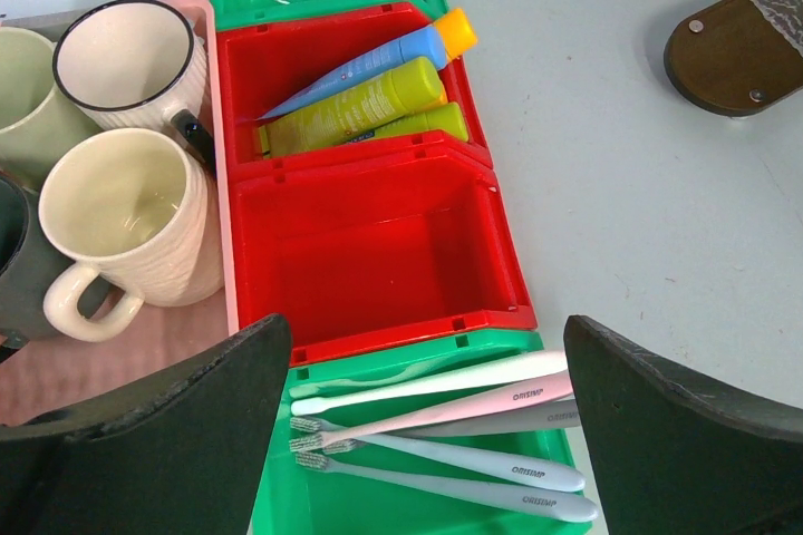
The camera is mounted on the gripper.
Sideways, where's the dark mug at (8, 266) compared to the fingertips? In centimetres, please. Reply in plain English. With respect to the gripper tips, the lateral displacement of the dark mug at (8, 266) is 23.3 cm to the left.
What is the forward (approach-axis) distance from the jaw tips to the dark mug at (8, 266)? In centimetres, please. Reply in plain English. Projected onto the approach axis, the distance from the fingertips to the dark mug at (8, 266) comes to 9.0 cm.
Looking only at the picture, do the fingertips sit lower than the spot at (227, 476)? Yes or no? No.
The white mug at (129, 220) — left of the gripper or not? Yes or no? Yes
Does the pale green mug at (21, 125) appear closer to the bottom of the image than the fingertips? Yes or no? No.
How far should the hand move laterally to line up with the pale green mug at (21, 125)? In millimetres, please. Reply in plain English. The lateral shift required before the jaws line up with the pale green mug at (21, 125) is 250 mm to the left.
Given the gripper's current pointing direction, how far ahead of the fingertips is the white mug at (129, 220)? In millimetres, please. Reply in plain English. Ignoring sideways offset, the white mug at (129, 220) is ahead of the fingertips along the gripper's axis by 176 mm.
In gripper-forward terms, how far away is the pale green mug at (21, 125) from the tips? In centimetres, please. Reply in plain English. The axial distance from the jaws to the pale green mug at (21, 125) is 17.5 cm.
